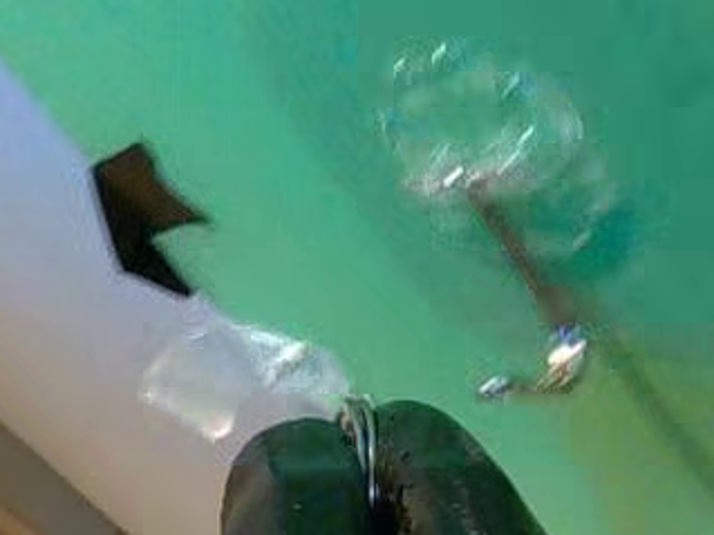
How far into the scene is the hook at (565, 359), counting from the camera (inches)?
Maybe 4.4 inches.
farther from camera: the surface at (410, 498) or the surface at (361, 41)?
The surface at (361, 41) is the more distant one.
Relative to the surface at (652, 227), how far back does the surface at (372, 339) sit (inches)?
Around 2.3 inches, I think.
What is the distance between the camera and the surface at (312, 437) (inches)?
Maybe 3.4 inches.
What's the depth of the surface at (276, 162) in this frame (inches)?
About 5.1 inches.
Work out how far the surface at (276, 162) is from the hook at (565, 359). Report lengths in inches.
The distance is about 1.9 inches.
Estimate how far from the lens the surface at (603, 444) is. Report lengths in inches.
5.0 inches.
